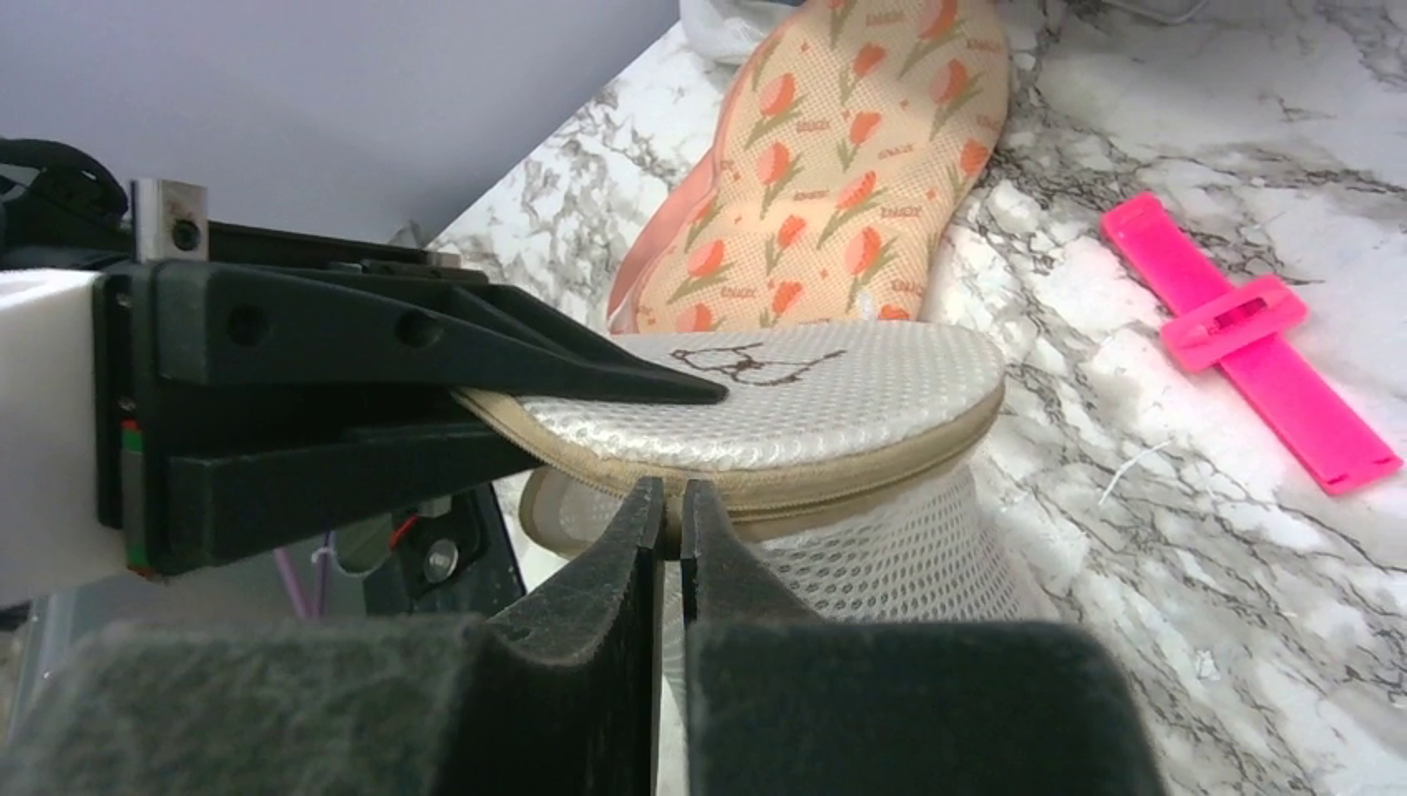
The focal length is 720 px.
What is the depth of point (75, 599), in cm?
72.7
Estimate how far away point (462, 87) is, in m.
0.632
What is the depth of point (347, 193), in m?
0.659
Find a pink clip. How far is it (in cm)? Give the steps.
Position in the image: (1228, 324)
Edge pixels: (1225, 373), (1293, 294)
Apparent size = √((1293 − 1225)² + (373 − 294)²) = 104 px
Actual size ≈ 4.2 cm
Distance from the camera = focal length × actual size / apparent size = 720 × 4.2 / 104 = 29.1 cm
